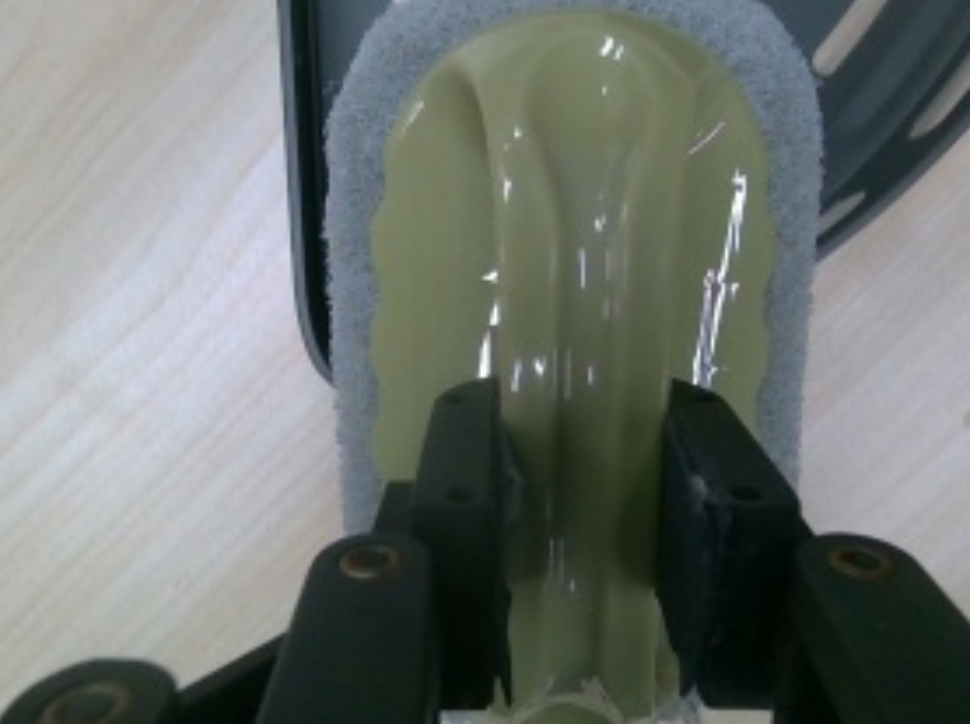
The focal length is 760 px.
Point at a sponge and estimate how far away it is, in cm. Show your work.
Pixel: (393, 375)
Edge pixels: (334, 356), (803, 356)
Apparent size = 803 − 334 = 469 px
Physical size ≈ 8.0 cm
Distance from the camera = focal length × physical size ÷ apparent size = 760 × 8.0 ÷ 469 = 13.0 cm
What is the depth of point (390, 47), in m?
0.11
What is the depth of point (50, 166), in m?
0.21
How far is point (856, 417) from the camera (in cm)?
24.6
